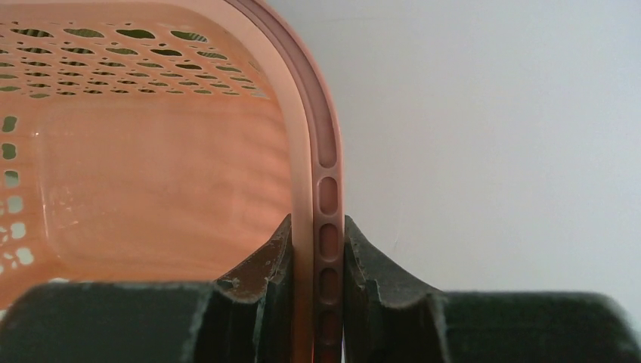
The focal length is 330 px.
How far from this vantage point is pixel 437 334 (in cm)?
3.1

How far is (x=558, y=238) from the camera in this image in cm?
38.1

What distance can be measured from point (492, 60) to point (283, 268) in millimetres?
416

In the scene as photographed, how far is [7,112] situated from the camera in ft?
0.807

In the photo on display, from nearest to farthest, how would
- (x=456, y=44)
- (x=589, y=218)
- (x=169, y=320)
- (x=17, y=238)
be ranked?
(x=169, y=320)
(x=17, y=238)
(x=589, y=218)
(x=456, y=44)

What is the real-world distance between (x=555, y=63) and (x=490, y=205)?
17.8cm

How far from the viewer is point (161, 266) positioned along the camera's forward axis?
0.285 meters

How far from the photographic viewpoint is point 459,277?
449 mm

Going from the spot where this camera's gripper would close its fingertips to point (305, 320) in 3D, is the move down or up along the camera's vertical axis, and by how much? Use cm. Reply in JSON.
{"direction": "down", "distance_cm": 2.7}

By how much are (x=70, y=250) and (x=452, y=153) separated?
43.1 cm

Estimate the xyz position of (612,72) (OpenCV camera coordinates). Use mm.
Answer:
(308, -116, 343)

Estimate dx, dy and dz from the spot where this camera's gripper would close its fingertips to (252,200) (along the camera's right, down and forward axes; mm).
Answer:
(-62, 0, 144)

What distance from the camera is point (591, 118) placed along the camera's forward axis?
0.356 metres

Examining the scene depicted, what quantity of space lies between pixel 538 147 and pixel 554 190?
2.11 inches

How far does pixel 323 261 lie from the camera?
0.100 meters

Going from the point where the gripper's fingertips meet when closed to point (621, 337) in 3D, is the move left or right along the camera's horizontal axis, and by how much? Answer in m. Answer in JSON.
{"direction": "right", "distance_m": 0.031}

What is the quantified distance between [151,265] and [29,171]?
127 mm

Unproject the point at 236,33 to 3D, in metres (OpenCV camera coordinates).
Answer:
(-0.028, -0.048, 0.105)

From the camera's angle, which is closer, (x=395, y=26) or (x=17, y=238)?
(x=17, y=238)

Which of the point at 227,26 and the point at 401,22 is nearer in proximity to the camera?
the point at 227,26

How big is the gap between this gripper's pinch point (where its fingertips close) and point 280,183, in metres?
0.146

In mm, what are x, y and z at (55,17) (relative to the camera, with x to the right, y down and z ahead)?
(-103, -63, 124)

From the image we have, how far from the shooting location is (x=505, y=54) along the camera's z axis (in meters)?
0.389

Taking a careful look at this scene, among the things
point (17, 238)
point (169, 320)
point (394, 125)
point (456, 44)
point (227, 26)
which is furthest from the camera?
point (394, 125)

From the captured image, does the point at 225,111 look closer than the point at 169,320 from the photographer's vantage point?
No

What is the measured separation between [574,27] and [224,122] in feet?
1.271

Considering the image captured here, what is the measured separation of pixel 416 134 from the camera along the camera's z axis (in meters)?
0.454
